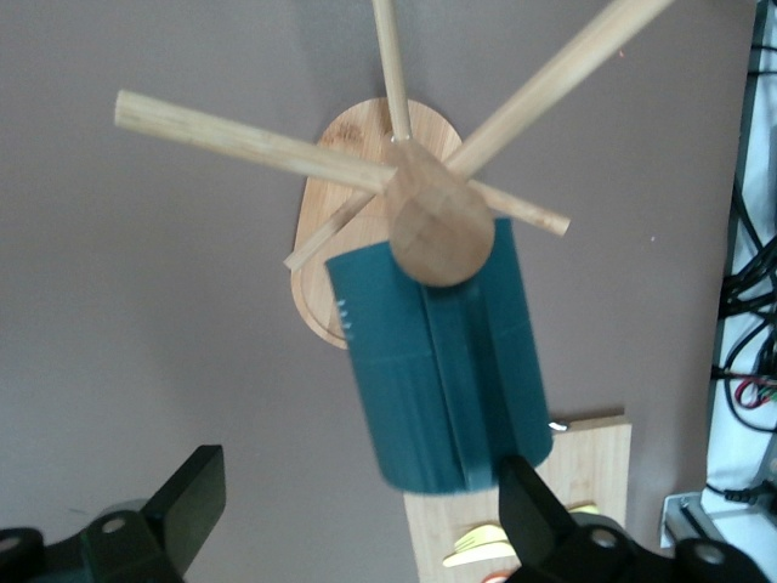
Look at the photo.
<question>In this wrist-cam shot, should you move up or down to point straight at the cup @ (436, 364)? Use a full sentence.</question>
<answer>In image space, the end effector points at the cup @ (436, 364) after moving up.</answer>
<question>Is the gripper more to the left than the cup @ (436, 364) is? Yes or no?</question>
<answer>yes</answer>
